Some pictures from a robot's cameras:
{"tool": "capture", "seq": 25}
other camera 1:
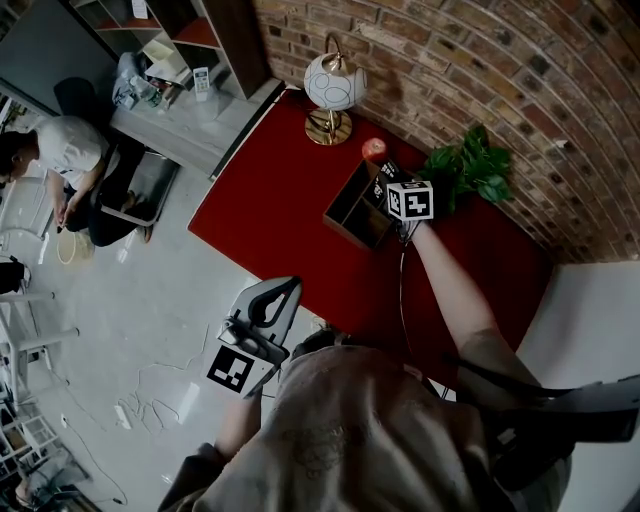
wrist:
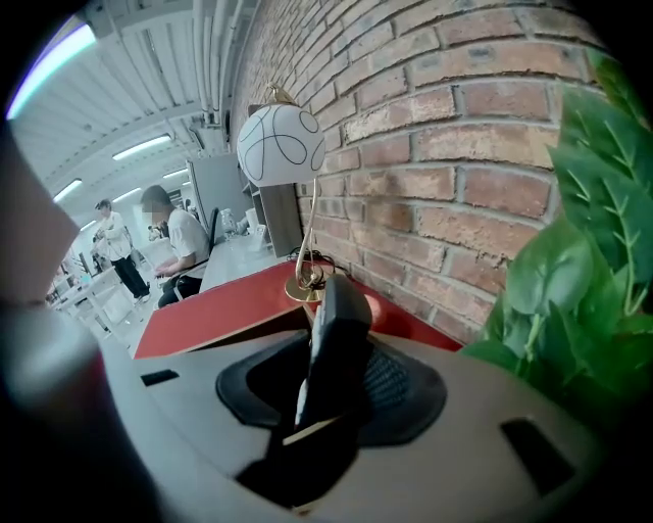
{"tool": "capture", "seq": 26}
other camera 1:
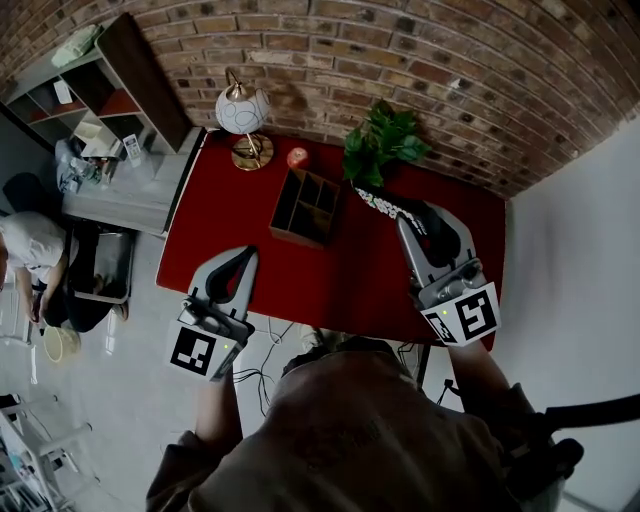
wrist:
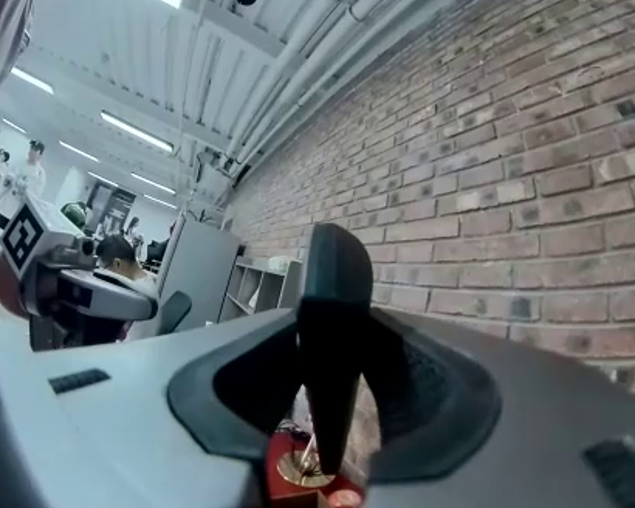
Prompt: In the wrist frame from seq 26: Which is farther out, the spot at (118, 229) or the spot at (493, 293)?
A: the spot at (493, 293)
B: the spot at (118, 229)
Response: B

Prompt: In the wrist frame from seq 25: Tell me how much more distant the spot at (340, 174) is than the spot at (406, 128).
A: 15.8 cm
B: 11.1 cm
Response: A

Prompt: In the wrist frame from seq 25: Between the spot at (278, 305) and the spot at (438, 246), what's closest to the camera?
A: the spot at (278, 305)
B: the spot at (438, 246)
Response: B

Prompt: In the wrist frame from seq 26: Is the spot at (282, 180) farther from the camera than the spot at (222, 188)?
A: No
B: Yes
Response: A

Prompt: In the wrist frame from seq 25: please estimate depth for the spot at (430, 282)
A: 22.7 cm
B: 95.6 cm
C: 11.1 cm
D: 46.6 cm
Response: A

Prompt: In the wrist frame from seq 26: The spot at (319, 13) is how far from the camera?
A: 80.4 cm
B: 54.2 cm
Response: A

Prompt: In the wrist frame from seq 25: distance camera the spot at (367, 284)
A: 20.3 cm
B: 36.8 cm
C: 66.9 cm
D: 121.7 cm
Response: B

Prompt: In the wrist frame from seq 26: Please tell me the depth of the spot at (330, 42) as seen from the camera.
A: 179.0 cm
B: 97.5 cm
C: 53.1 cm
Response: B

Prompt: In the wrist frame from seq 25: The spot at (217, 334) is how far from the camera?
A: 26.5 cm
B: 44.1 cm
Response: A

